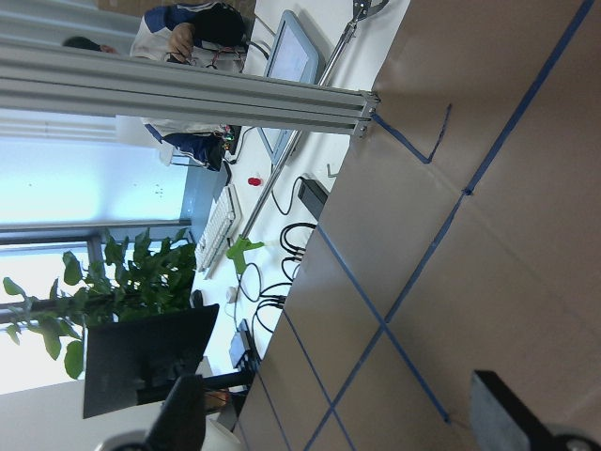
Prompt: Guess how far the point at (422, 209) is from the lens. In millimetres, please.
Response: 589 mm.

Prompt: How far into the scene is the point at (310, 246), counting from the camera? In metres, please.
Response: 0.843 m.

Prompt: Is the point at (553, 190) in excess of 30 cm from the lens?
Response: Yes.

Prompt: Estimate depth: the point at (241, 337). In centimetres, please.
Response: 130.1 cm.

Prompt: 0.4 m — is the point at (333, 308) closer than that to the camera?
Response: No.

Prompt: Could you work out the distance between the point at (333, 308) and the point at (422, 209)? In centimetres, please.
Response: 28.1 cm.

